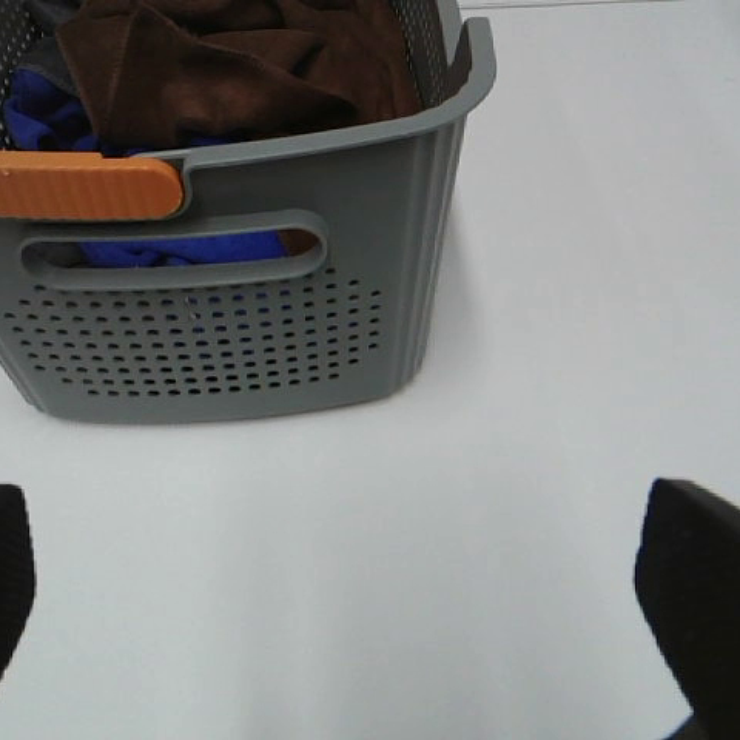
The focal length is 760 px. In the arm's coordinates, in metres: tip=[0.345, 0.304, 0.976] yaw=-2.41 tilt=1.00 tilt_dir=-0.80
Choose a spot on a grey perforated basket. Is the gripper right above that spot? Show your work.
Grey perforated basket: at (324, 327)
Where the gripper would land: below the picture
Error right in the picture ≈ -0.011 m
Error up in the picture ≈ 0.169 m
Picture right, in the arm's axes = (cos(yaw), sin(yaw)) = (cos(-2.41), sin(-2.41)) = (-0.744, -0.668)
Picture up, in the arm's axes = (-sin(yaw), cos(yaw)) = (0.668, -0.744)
Move = error right · picture right + error up · picture up = -0.011 · (-0.744, -0.668) + 0.169 · (0.668, -0.744) = (0.121, -0.118) m
Target = tip + move = (0.345, 0.304) + (0.121, -0.118) = (0.466, 0.186) m
Distance to move = √(0.121² + (-0.118)²) = 0.169 m
Lined up (within 0.02 m)? 0.169 ≥ 0.02, so no
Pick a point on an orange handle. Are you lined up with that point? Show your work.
Orange handle: at (67, 185)
Where the gripper would land: below the picture
Error right in the picture ≈ -0.096 m
Error up in the picture ≈ 0.152 m
Picture right, in the arm's axes = (cos(yaw), sin(yaw)) = (cos(-2.41), sin(-2.41)) = (-0.744, -0.668)
Picture up, in the arm's axes = (-sin(yaw), cos(yaw)) = (0.668, -0.744)
Move = error right · picture right + error up · picture up = -0.096 · (-0.744, -0.668) + 0.152 · (0.668, -0.744) = (0.173, -0.049) m
Target = tip + move = (0.345, 0.304) + (0.173, -0.049) = (0.518, 0.255) m
Distance to move = √(0.173² + (-0.049)²) = 0.180 m
Lined up (within 0.02 m)? 0.180 ≥ 0.02, so no
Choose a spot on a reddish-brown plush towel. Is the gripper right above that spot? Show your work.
Reddish-brown plush towel: at (170, 73)
Where the gripper would land: below the picture
Error right in the picture ≈ -0.097 m
Error up in the picture ≈ 0.323 m
Picture right, in the arm's axes = (cos(yaw), sin(yaw)) = (cos(-2.41), sin(-2.41)) = (-0.744, -0.668)
Picture up, in the arm's axes = (-sin(yaw), cos(yaw)) = (0.668, -0.744)
Move = error right · picture right + error up · picture up = -0.097 · (-0.744, -0.668) + 0.323 · (0.668, -0.744) = (0.288, -0.176) m
Target = tip + move = (0.345, 0.304) + (0.288, -0.176) = (0.633, 0.128) m
Distance to move = √(0.288² + (-0.176)²) = 0.338 m
Lined up (within 0.02 m)? 0.338 ≥ 0.02, so no
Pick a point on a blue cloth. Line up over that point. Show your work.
Blue cloth: at (47, 116)
Where the gripper would land: below the picture
Error right in the picture ≈ -0.186 m
Error up in the picture ≈ 0.346 m
Picture right, in the arm's axes = (cos(yaw), sin(yaw)) = (cos(-2.41), sin(-2.41)) = (-0.744, -0.668)
Picture up, in the arm's axes = (-sin(yaw), cos(yaw)) = (0.668, -0.744)
Move = error right · picture right + error up · picture up = -0.186 · (-0.744, -0.668) + 0.346 · (0.668, -0.744) = (0.370, -0.133) m
Target = tip + move = (0.345, 0.304) + (0.370, -0.133) = (0.715, 0.171) m
Distance to move = √(0.370² + (-0.133)²) = 0.393 m
Lined up before the move (within 0.02 m)? 0.393 ≥ 0.02, so no
